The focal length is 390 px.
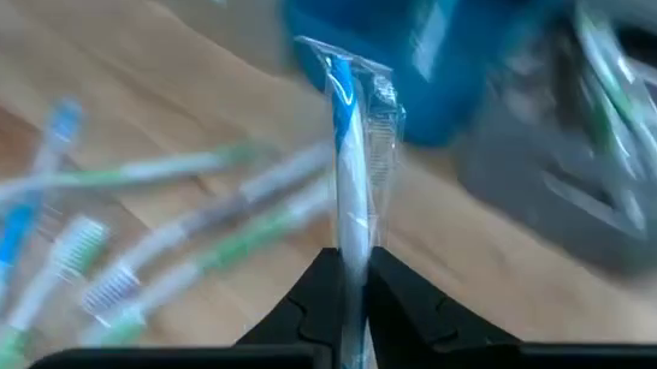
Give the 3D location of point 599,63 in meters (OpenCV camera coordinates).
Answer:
(0.174, -0.078, 0.252)

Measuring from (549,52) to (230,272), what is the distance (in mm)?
276

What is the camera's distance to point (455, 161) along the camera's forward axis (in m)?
0.249

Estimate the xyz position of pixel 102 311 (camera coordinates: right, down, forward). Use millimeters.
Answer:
(-122, 69, 203)

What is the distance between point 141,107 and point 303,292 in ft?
0.827

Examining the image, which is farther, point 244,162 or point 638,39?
point 638,39

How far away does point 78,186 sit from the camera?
24.4cm

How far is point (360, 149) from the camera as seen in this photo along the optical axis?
113 mm

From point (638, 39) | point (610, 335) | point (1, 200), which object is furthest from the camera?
point (638, 39)

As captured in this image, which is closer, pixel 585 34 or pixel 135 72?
pixel 585 34

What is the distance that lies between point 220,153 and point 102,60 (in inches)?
5.45

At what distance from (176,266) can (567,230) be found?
22.3 centimetres

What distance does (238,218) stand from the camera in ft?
0.757

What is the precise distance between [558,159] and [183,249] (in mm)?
237

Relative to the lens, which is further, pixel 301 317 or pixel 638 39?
pixel 638 39

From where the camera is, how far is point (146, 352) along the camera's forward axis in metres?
0.034

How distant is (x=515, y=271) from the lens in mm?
213

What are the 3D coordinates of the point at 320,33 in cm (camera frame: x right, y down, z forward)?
(-0.5, -9.0, 23.3)

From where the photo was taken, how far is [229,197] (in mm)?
239

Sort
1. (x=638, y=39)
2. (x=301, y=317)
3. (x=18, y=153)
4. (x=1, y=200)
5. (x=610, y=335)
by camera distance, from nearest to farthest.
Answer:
1. (x=301, y=317)
2. (x=610, y=335)
3. (x=1, y=200)
4. (x=18, y=153)
5. (x=638, y=39)

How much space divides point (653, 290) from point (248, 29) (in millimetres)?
285

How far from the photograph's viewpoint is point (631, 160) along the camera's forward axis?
0.710ft

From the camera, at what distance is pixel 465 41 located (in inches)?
11.89
